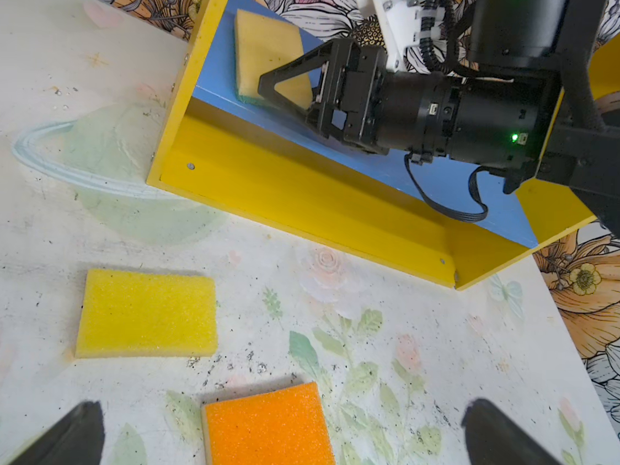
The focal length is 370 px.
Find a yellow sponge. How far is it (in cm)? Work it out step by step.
Location: (147, 315)
Edge pixels: (81, 313), (215, 313)
Size in pixels = 215 - 81 = 134 px
True size ≈ 11.3 cm
Depth = focal length · true size / size in pixels = 370 · 11.3 / 134 = 31.2 cm
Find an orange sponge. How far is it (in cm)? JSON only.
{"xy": [268, 446], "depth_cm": 32.0}
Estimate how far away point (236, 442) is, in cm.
30.9
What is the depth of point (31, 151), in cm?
37.2
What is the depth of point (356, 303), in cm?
48.4
